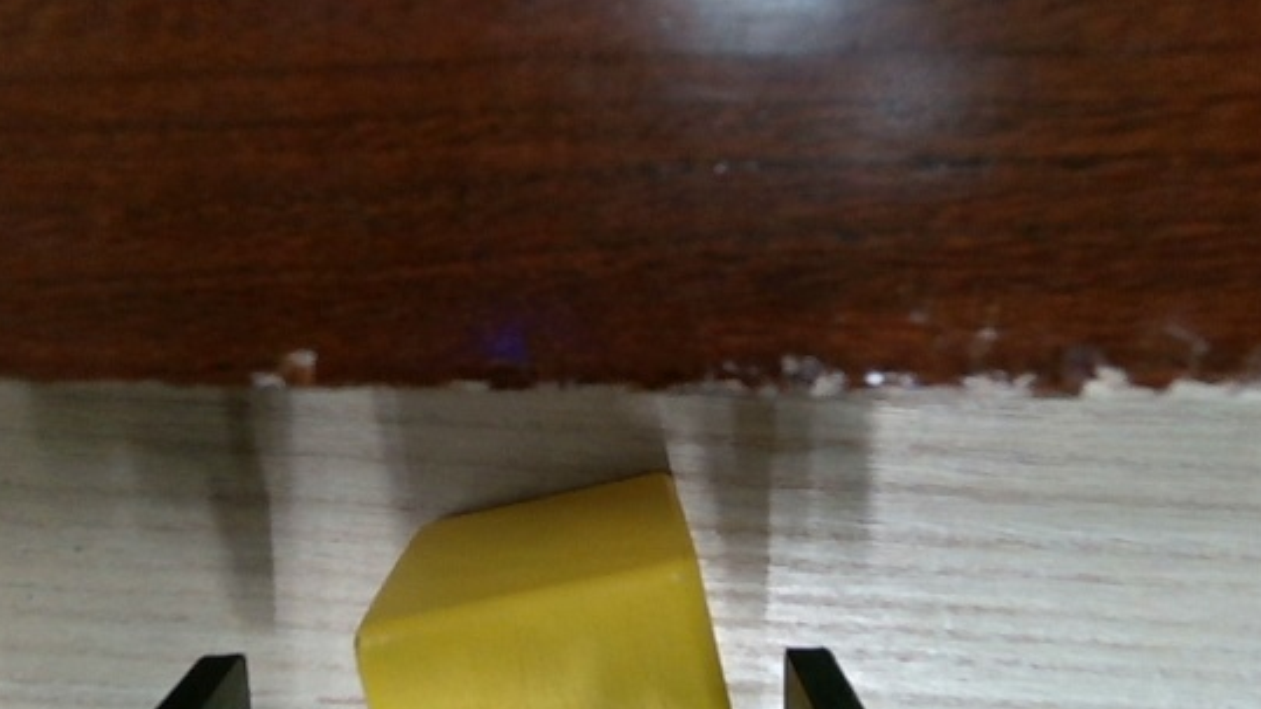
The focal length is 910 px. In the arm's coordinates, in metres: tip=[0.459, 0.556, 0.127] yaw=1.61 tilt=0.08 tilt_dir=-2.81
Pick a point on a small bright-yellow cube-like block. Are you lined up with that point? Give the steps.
Small bright-yellow cube-like block: at (550, 698)
Going straight down, the gripper lands at: (519, 667)
Error right in the image ≈ 0.008 m
Error up in the image ≈ 0.013 m (measured in the arm's xy plane; from this camera angle, the point appears below the landing spot)
Image right, in the arm's axes = (cos(yaw), sin(yaw)) = (cos(1.61), sin(1.61)) = (-0.039, 0.999)
Image up, in the arm's axes = (-sin(yaw), cos(yaw)) = (-0.999, -0.039)
Move = error right × image right + error up × image up = 0.008 × (-0.039, 0.999) + 0.013 × (-0.999, -0.039) = (-0.013, 0.007) m
Goal = tip + move = (0.459, 0.556) + (-0.013, 0.007) = (0.446, 0.563) m
Distance to move = √((-0.013)² + 0.007²) = 0.015 m
Lined up (within 0.02 m)? 0.015 < 0.02, so yes
